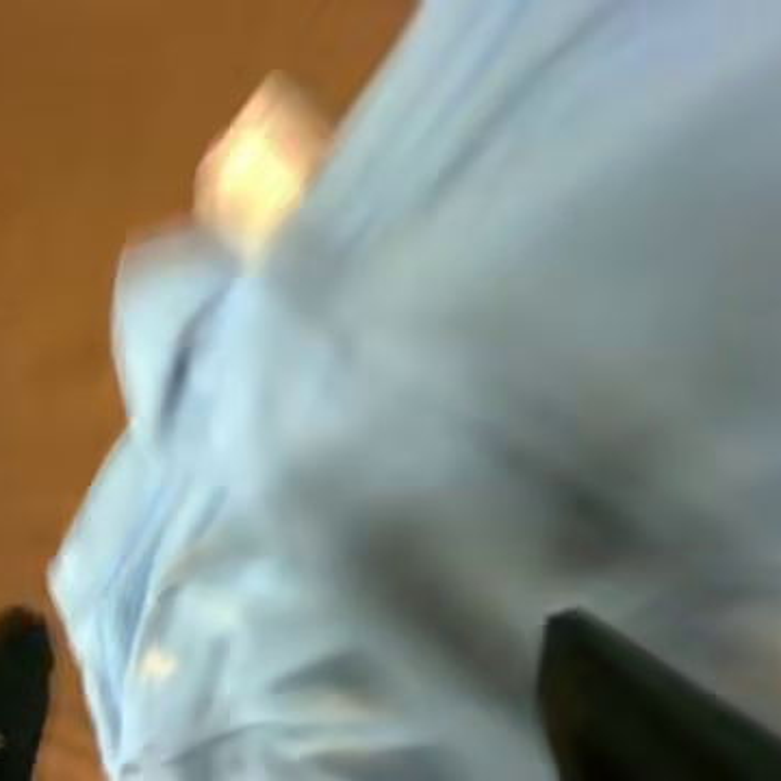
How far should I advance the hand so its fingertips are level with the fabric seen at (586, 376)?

5.6 cm

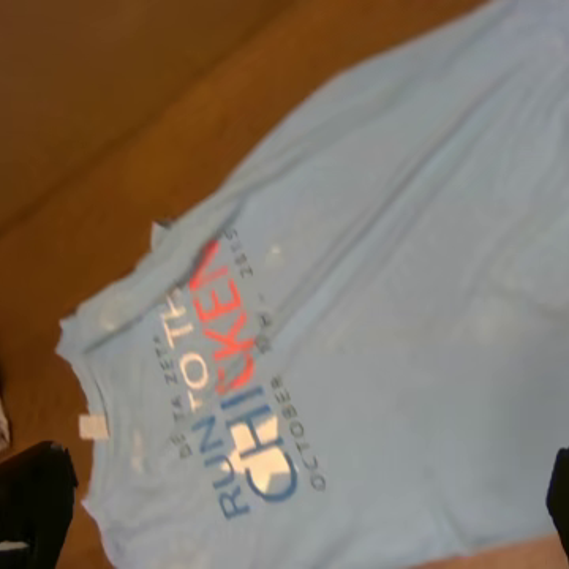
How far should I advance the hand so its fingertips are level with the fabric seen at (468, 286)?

34.9 cm

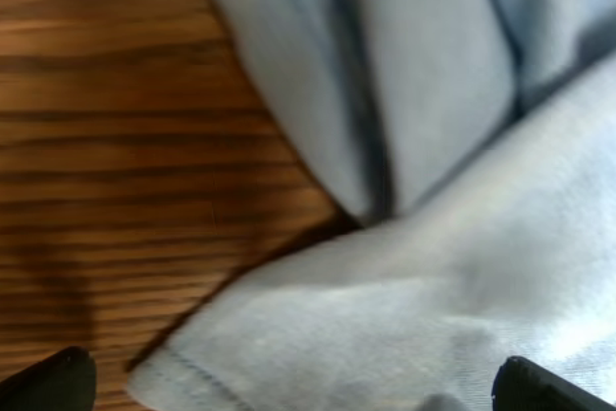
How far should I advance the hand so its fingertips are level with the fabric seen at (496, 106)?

2.3 cm

